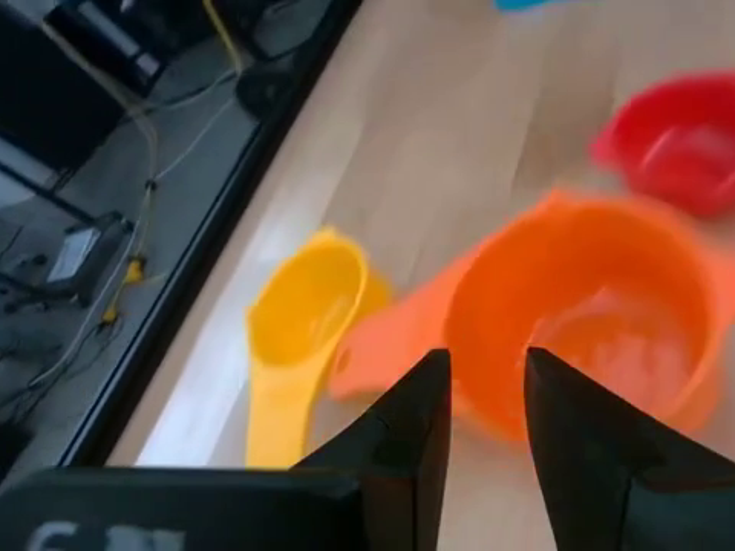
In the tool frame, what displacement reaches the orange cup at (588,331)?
Right 4.6 cm / down 2.7 cm / forward 7.5 cm.
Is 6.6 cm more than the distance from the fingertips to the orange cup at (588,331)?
No.
